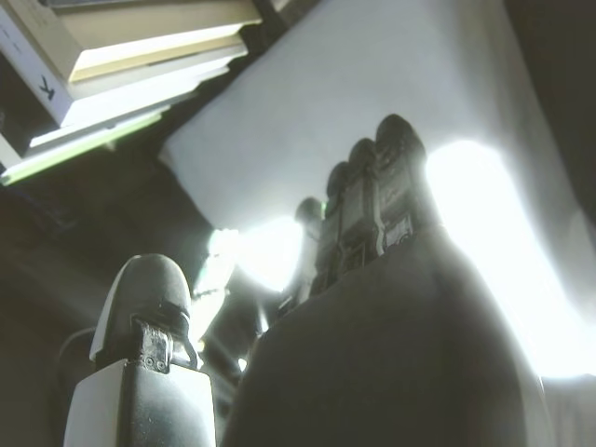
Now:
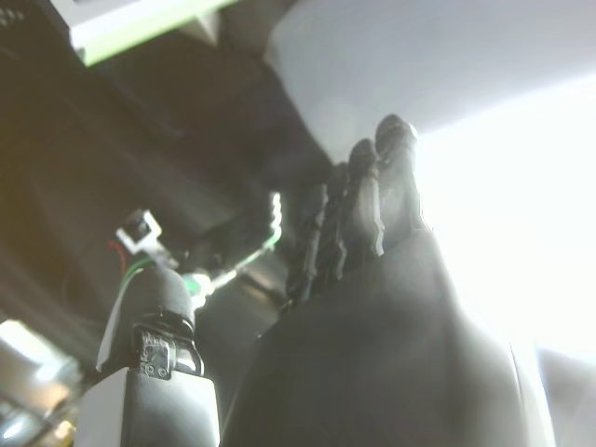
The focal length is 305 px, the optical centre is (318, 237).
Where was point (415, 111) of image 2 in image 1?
[286, 199]
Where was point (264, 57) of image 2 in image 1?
[158, 156]
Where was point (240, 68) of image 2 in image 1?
[136, 166]
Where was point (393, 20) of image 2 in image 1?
[260, 139]
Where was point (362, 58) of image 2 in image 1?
[242, 162]
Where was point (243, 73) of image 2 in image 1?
[139, 169]
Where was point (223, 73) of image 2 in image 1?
[119, 170]
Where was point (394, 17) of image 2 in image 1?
[260, 138]
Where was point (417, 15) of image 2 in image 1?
[276, 138]
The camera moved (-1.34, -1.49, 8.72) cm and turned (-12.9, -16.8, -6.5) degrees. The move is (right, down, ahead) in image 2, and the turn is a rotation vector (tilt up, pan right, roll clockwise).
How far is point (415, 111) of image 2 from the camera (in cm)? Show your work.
In image 1: (286, 199)
Lens distortion: small
With the camera's turn undone = (286, 199) rotated by (12.9, 16.8, 6.5) degrees = (386, 126)
Shift in x = 386 - 415 = -29 px
Pixels from centre = 386 - 318 = 68 px
Depth = (focal length * move right - pixels from centre * move ahead) / shift = (305 * (-1.34) - 68 * 8.72) / (-29) = (-408.7 - 592.96) / (-29) = -1001.66 / (-29) = 34.5 cm
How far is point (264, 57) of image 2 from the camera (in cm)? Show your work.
In image 1: (158, 156)
Lens distortion: small
With the camera's turn undone = (158, 156) rotated by (12.9, 16.8, 6.5) degrees = (264, 76)
Shift in y = 76 - 57 = 19 px
Pixels from centre = 76 - 237 = -161 px
Depth = (focal length * move down - pixels from centre * move ahead) / shift = (305 * (-1.49) - (-161) * 8.72) / 19 = (-454.45 - (-1403.92)) / 19 = 949.47 / 19 = 50.0 cm
